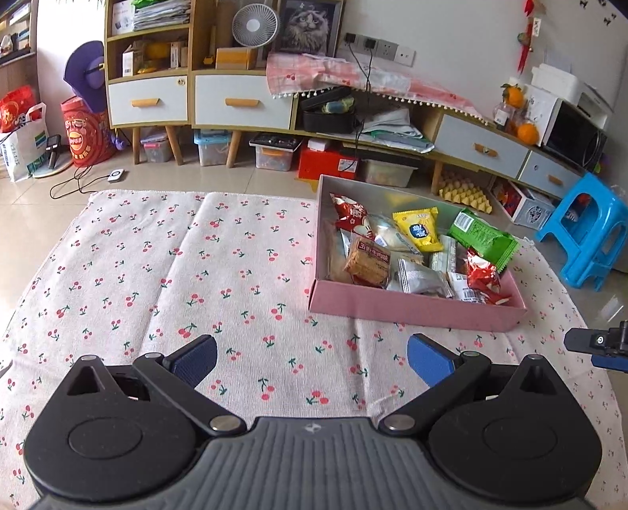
Please compare the pink box located at (414,311) and pixel (544,152) and say which is nearer to the camera. pink box located at (414,311)
Is it pixel (382,399) or the cherry-print cloth located at (175,276) that's farther from the camera? cherry-print cloth located at (175,276)
closer one? the yellow packet located at (419,230) / the brown biscuit pack located at (368,259) brown biscuit pack
Verify: the green packet located at (483,238) has smaller depth from the camera than pixel (540,177). yes
Pixel (540,177) is how far from the brown biscuit pack located at (368,259) in meters? Roughly is fine. 1.33
What's the depth of pixel (209,235) in this frame in meters? Roughly is fine. 0.33
Pixel (525,451) or pixel (449,402): which one is nearer the camera? pixel (525,451)
What's the camera's distance to pixel (313,15) in meters? Roughly is fine. 0.88
